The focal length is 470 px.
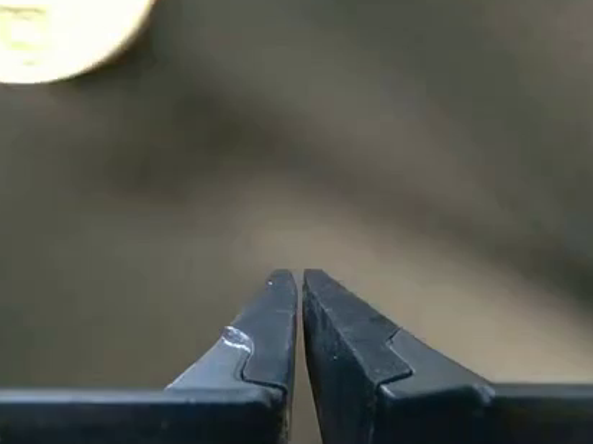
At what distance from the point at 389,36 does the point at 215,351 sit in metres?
0.173

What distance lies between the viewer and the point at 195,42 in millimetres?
182

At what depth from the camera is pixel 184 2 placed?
0.581ft

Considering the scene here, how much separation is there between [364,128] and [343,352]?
5.92 inches

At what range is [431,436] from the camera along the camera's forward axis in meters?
0.049

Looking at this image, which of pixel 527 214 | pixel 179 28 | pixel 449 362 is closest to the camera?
pixel 449 362

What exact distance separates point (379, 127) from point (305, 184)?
0.041m

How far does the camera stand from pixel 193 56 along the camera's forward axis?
0.184 meters

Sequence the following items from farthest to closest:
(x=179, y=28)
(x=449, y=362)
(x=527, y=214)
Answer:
1. (x=527, y=214)
2. (x=179, y=28)
3. (x=449, y=362)

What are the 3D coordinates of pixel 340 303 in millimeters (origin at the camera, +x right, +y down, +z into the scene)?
(8, 15, 85)

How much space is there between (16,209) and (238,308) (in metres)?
0.105

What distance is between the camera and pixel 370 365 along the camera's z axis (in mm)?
65

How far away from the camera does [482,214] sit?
235 millimetres

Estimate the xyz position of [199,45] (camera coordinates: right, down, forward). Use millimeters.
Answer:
(-39, -71, 183)

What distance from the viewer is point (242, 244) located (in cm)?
21.0

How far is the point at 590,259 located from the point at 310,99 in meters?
0.177

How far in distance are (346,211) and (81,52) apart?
0.129 m

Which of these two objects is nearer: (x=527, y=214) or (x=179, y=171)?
(x=179, y=171)

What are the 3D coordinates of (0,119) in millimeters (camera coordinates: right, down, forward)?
(-116, -40, 173)

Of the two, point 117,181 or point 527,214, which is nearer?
point 117,181

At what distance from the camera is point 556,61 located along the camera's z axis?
221 mm

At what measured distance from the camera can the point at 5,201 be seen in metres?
0.181

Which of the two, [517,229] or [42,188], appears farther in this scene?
[517,229]
